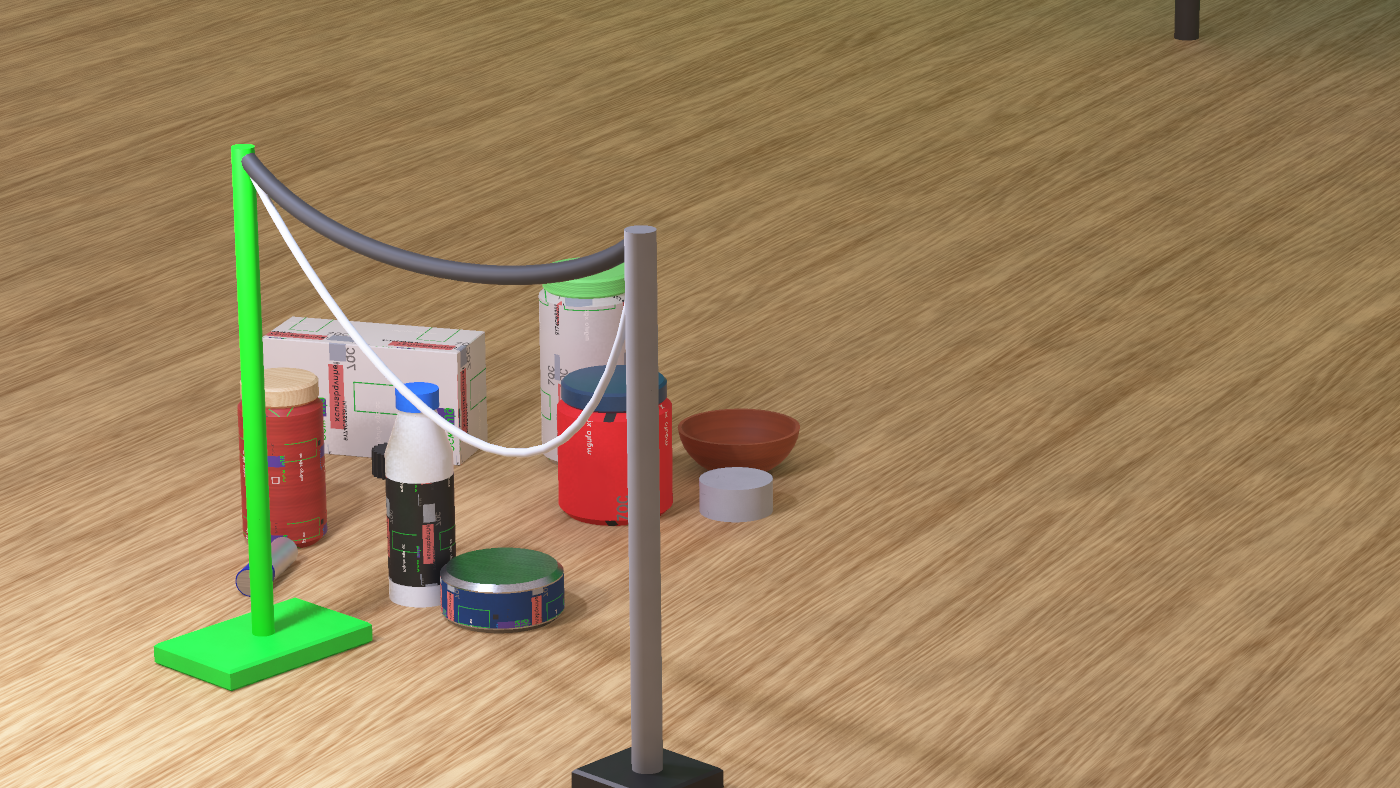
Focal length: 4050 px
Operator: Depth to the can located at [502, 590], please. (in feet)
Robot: The camera is 9.0 ft from the can located at [502, 590].
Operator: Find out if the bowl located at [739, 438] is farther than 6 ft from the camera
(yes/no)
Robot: yes
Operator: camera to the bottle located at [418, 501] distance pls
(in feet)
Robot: 9.1 ft from the camera.
